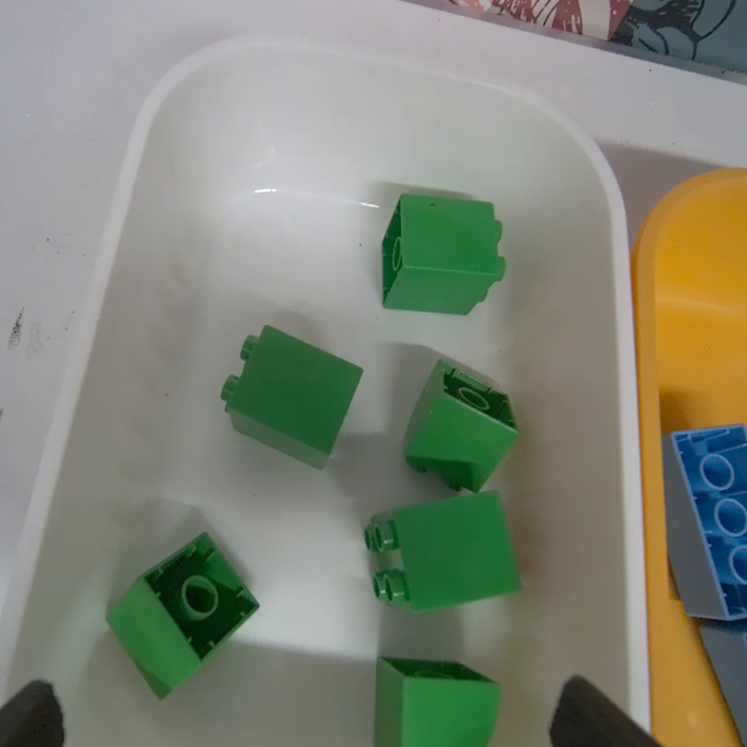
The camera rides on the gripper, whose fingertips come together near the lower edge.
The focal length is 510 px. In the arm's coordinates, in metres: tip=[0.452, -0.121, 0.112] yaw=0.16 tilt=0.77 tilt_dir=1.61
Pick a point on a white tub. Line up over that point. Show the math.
White tub: pixel (366, 121)
Spot straight below the gripper: (269, 644)
Gap right in the image ≈ 0.033 m
Gap up in the image ≈ 0.181 m
Image right, in the arm's axes = (cos(yaw), sin(yaw)) = (cos(0.16), sin(0.16)) = (0.987, 0.159)
Image up, in the arm's axes = (-sin(yaw), cos(yaw)) = (-0.159, 0.987)
Move = gap right · image right + gap up · image up = 0.033 · (0.987, 0.159) + 0.181 · (-0.159, 0.987) = (0.004, 0.184) m
New position = tip + move = (0.452, -0.121) + (0.004, 0.184) = (0.456, 0.063) m
Length of the move = √(0.004² + 0.184²) = 0.184 m
Already lined up (within 0.02 m)? 0.184 ≥ 0.02, so no
